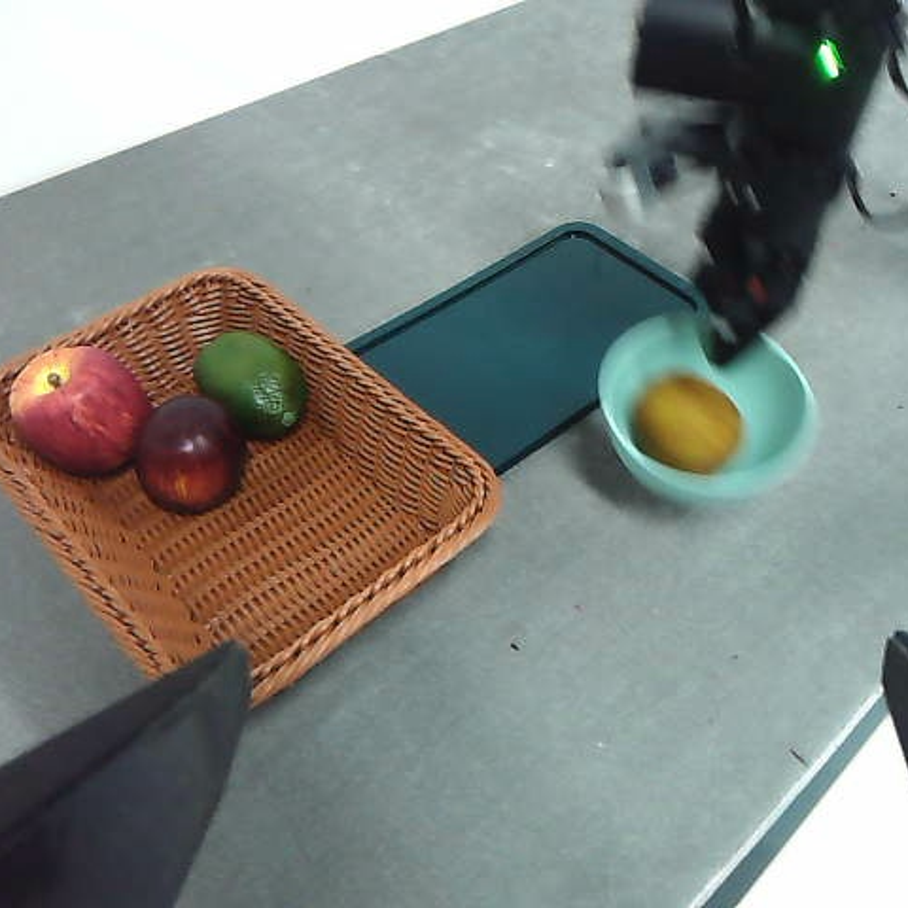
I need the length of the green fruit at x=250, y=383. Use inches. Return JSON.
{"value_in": 2.9}
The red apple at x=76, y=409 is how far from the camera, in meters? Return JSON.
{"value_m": 0.488}
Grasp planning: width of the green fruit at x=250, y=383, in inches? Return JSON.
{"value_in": 2.0}
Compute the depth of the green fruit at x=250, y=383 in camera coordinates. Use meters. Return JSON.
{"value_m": 0.523}
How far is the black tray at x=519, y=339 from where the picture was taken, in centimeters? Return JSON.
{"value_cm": 63.9}
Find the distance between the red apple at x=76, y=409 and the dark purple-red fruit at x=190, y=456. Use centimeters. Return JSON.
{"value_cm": 7.1}
